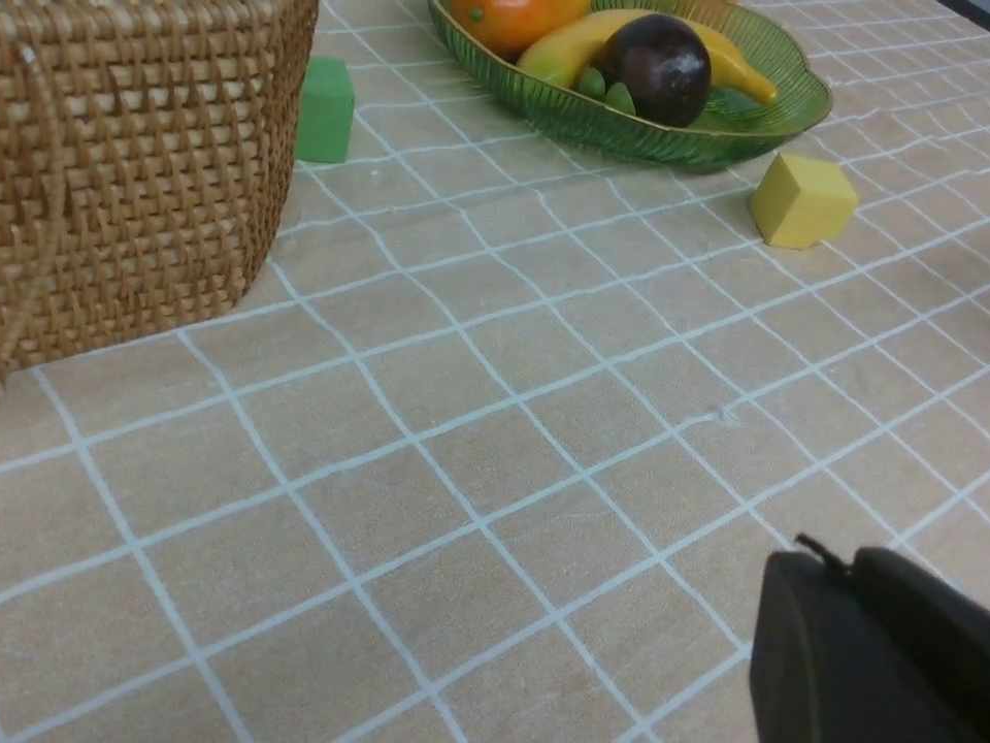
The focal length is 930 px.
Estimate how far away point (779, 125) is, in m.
0.56
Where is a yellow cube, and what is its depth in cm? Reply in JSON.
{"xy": [804, 199], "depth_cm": 48.3}
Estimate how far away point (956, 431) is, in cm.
42.0
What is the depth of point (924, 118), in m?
0.72
